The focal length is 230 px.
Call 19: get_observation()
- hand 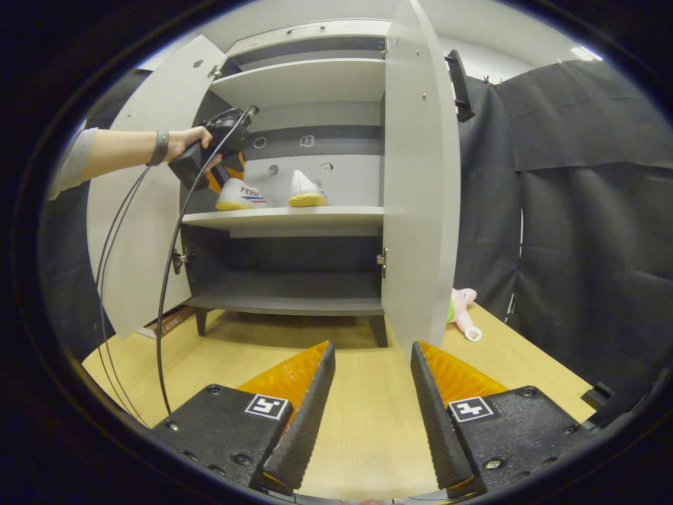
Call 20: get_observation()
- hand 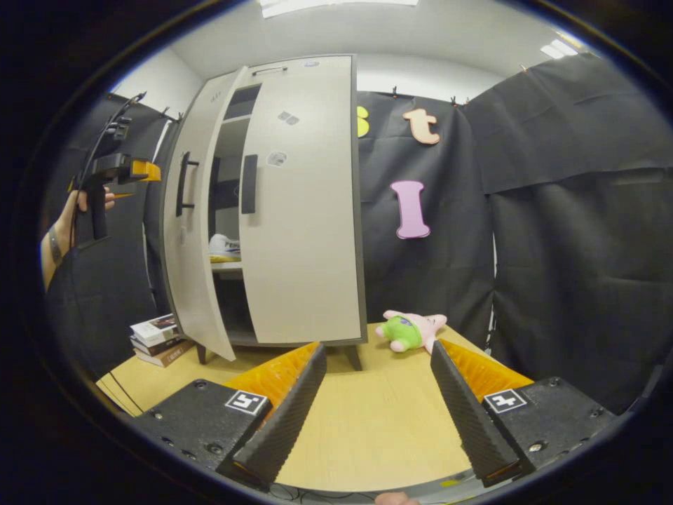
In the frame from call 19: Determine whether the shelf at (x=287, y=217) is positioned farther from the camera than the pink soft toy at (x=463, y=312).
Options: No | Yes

No

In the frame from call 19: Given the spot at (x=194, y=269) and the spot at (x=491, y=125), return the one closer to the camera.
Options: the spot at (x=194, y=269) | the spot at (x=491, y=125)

the spot at (x=194, y=269)

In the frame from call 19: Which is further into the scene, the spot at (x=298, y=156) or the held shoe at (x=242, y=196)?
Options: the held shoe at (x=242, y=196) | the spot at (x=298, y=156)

the spot at (x=298, y=156)

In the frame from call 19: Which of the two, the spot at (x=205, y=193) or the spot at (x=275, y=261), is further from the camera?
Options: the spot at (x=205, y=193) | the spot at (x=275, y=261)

the spot at (x=275, y=261)

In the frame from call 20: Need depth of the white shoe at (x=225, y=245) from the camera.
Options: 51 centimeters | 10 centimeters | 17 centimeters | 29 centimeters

51 centimeters

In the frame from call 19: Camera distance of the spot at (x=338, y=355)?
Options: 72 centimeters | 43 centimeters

43 centimeters

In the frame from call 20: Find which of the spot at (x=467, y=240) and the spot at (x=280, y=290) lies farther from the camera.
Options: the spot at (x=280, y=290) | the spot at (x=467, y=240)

the spot at (x=467, y=240)

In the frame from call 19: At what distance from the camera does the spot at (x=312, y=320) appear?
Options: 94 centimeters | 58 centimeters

58 centimeters

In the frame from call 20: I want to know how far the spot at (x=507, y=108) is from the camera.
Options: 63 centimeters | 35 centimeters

63 centimeters

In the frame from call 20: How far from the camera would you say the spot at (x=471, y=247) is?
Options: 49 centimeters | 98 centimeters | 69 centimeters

98 centimeters

